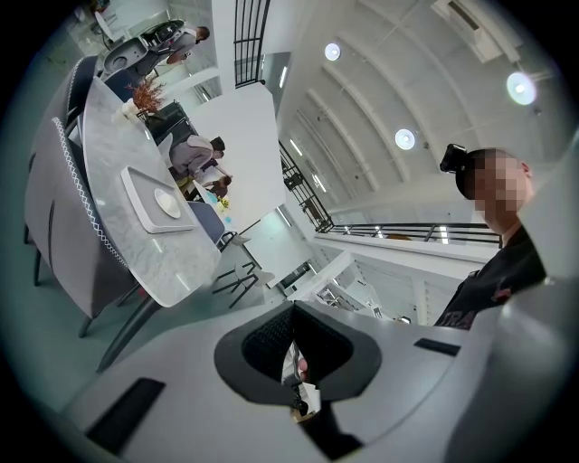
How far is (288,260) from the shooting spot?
530.5 centimetres

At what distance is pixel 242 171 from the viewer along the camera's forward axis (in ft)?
10.041

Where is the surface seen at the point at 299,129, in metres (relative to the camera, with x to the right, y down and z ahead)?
(0.434, -4.936, 5.586)

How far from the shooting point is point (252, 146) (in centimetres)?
307.2

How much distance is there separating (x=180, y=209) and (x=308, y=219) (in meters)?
4.938

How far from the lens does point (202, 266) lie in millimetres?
508

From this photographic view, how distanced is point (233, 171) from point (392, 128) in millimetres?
4749

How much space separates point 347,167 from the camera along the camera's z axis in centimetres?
508.3

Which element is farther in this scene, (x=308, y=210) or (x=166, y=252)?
(x=308, y=210)

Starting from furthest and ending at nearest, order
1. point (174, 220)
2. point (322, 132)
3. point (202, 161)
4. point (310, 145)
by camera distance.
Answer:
point (310, 145) > point (322, 132) > point (202, 161) > point (174, 220)

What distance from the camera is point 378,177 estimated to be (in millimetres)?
4353

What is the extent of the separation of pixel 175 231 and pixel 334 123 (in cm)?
582.3

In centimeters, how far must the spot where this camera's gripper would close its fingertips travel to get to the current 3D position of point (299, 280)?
523.9

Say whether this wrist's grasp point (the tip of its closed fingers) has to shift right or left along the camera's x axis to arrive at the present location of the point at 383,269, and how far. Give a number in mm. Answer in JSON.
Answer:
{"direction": "right", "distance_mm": 1935}

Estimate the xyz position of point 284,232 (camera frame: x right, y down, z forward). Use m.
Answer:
(-0.241, -0.008, 5.223)

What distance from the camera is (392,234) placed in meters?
2.710

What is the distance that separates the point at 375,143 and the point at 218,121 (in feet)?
15.875

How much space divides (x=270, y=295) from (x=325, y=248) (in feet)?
8.253

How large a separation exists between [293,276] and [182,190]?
14.515ft

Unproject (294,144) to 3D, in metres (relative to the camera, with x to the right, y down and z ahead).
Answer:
(0.181, -4.366, 5.995)

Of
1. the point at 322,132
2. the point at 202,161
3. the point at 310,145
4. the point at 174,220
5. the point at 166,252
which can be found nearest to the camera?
the point at 166,252

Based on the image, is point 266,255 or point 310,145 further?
point 310,145

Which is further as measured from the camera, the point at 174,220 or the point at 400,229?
the point at 400,229

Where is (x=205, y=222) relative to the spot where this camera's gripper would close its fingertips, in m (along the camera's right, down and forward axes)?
(-0.647, -0.137, 0.820)

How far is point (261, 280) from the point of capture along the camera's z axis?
1855 mm

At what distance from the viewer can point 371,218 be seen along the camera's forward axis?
195.42 inches

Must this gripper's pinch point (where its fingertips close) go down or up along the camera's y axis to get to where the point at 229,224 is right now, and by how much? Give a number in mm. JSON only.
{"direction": "up", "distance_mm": 162}
